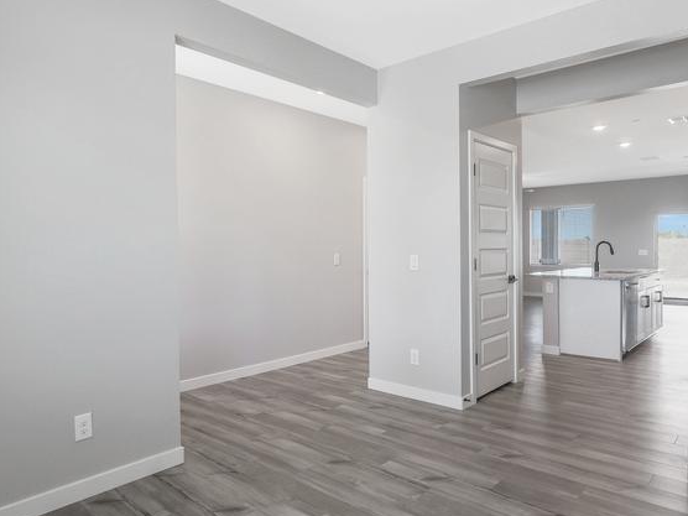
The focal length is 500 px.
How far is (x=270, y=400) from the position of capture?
4.19m

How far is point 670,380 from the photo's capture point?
4574mm

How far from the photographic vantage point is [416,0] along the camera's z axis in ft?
10.2

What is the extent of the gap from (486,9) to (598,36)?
2.37 feet

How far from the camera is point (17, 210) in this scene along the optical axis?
93.6 inches

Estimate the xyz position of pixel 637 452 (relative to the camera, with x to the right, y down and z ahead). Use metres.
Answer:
(1.81, 1.19, 2.98)

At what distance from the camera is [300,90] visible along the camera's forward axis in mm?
4852

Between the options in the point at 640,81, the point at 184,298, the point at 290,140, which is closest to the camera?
the point at 640,81

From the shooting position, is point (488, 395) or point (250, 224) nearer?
point (488, 395)

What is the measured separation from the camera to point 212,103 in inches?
185

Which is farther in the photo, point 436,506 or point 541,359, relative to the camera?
point 541,359

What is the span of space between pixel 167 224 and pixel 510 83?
10.6 ft

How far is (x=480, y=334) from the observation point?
4105 mm

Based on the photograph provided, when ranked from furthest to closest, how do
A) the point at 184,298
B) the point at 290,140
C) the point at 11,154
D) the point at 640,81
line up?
the point at 290,140 → the point at 184,298 → the point at 640,81 → the point at 11,154

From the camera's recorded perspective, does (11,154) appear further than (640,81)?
No

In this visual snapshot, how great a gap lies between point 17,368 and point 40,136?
3.60 feet

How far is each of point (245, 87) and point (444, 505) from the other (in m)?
3.98

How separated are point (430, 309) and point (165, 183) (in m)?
2.25

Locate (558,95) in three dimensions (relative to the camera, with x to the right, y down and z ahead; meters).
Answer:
(1.82, -1.37, 4.09)

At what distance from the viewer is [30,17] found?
241 cm

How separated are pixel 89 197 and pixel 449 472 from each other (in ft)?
8.02

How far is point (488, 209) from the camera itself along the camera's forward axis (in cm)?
422

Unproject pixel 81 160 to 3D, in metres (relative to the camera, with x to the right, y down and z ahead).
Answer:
(-1.33, -0.50, 2.58)
